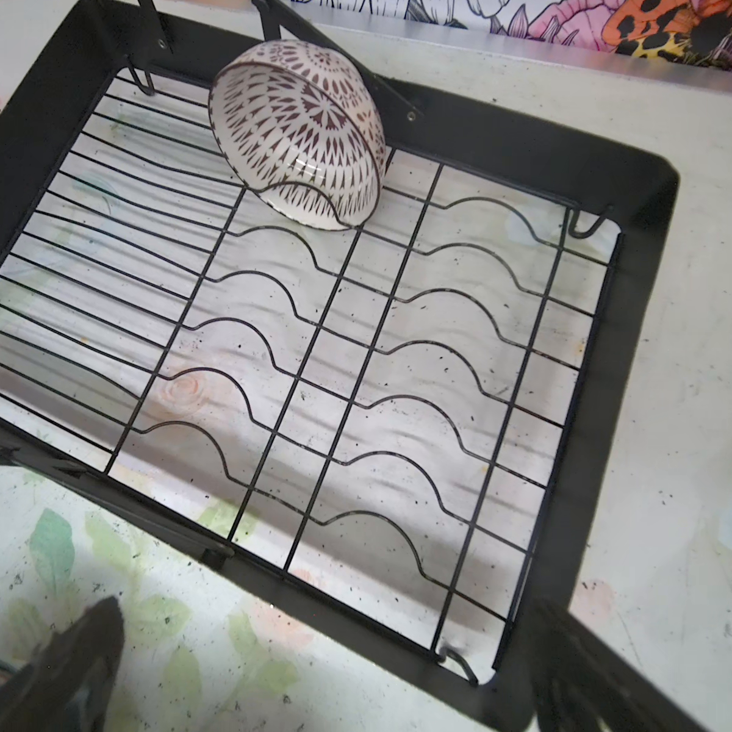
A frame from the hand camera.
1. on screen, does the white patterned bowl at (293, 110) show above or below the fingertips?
Above.
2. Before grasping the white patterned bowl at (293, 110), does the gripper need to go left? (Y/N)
Y.
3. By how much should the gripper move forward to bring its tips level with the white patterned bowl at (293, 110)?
About 10.2 in.
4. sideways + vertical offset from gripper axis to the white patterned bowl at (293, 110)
Left: 0.7 in, then up: 4.7 in.
